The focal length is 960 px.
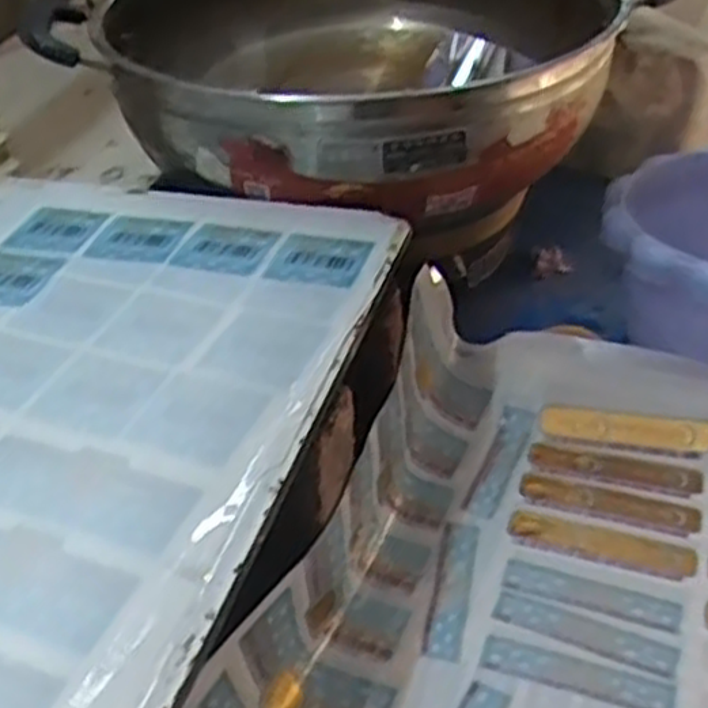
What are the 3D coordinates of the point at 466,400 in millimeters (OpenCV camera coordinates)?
(69, 28, 588)

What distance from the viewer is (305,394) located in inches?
15.68

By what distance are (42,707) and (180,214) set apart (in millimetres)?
292

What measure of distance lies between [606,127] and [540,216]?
10.7 cm

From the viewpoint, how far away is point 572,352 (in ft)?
1.856

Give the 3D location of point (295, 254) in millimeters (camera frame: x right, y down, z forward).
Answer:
(-29, -50, 475)

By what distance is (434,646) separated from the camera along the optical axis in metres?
0.455

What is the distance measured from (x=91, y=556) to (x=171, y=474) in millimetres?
44

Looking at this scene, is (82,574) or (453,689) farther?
(453,689)

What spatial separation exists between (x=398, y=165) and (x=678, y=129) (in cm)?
34.1

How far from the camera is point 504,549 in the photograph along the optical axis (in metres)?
0.501

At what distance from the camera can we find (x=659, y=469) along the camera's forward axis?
1.787 ft

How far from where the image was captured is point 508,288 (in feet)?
2.184

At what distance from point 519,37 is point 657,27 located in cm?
10.9

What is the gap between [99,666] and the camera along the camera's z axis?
0.304 metres

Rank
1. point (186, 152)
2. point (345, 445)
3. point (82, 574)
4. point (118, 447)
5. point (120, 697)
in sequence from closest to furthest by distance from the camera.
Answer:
point (120, 697)
point (82, 574)
point (118, 447)
point (345, 445)
point (186, 152)

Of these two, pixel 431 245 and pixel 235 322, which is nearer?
pixel 235 322

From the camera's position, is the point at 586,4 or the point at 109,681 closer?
the point at 109,681

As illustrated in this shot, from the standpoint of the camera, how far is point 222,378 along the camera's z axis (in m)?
0.407

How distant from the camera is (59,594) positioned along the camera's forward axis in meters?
0.327

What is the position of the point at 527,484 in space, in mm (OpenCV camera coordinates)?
(97, 73, 541)

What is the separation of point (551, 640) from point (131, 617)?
0.221 metres

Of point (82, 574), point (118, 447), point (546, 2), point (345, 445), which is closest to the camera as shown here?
point (82, 574)
